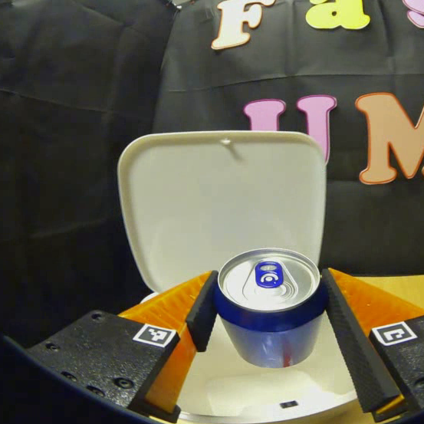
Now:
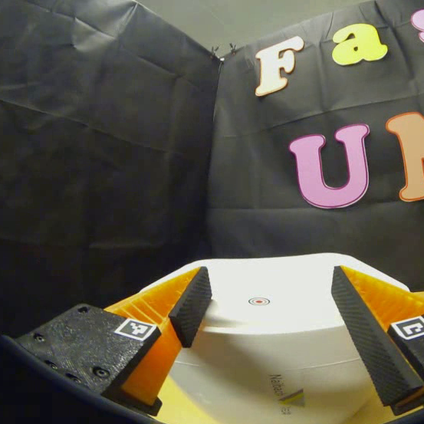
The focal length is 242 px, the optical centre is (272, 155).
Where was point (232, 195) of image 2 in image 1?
hidden
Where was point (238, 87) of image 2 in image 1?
[192, 37]
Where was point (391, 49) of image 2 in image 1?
[373, 21]
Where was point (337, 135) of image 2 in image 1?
[300, 103]
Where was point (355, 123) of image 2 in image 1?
[321, 94]
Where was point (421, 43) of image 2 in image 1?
[408, 22]
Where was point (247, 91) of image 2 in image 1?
[202, 43]
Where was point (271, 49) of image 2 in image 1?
[236, 1]
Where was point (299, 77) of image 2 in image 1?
[264, 34]
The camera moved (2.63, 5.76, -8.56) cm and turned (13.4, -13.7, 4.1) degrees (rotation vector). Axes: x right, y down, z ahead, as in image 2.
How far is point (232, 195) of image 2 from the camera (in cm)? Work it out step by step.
Same point in image 1: hidden, so can't triangulate
Depth by eye ≈ 98.0 cm
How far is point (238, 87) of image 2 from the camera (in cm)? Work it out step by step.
Same point in image 1: (192, 37)
Lens distortion: too large to triangulate
Depth by eye ≈ 113.2 cm
